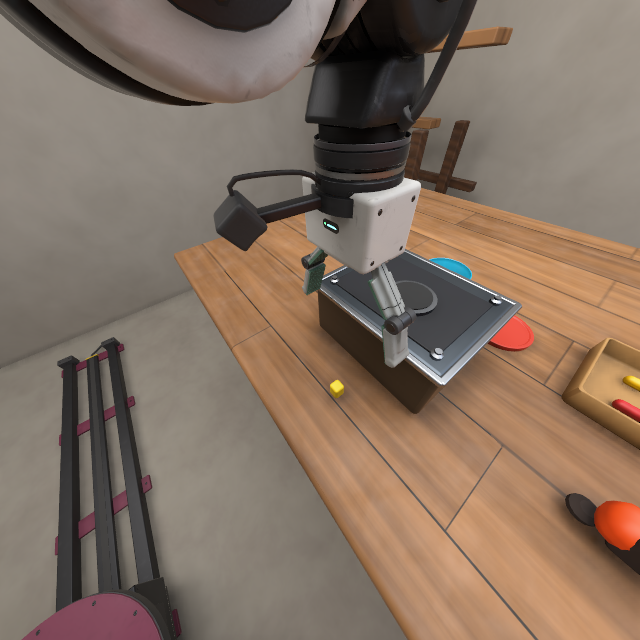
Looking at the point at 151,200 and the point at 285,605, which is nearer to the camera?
the point at 285,605

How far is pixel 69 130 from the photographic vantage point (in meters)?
1.035

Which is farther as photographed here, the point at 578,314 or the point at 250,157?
the point at 250,157

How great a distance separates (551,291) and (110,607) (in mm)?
1268

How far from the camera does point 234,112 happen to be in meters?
1.355

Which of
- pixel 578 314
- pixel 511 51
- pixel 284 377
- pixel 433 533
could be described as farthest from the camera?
pixel 511 51

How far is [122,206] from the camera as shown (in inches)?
50.70

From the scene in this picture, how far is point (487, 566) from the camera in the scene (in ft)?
0.709

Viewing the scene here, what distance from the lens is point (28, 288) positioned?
124.3cm

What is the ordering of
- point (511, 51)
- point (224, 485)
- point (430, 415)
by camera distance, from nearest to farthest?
point (430, 415) → point (224, 485) → point (511, 51)

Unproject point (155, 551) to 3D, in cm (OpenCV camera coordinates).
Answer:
(-58.6, 82.5, 79.9)

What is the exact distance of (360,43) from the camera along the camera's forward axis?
107mm

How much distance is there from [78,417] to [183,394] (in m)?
0.509

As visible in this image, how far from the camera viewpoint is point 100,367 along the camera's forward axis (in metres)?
1.340

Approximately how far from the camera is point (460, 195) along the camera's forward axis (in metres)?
1.594

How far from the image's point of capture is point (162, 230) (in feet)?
4.818

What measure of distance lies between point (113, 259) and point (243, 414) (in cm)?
127.3

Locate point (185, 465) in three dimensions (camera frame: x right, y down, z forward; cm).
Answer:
(-58.7, 63.5, 97.8)

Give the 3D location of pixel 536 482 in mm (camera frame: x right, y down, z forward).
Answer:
(249, 187, 258)

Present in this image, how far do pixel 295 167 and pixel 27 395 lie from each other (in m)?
2.215

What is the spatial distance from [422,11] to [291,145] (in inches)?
77.49

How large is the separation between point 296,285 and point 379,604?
1.017 metres

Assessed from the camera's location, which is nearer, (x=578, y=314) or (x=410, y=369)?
(x=410, y=369)
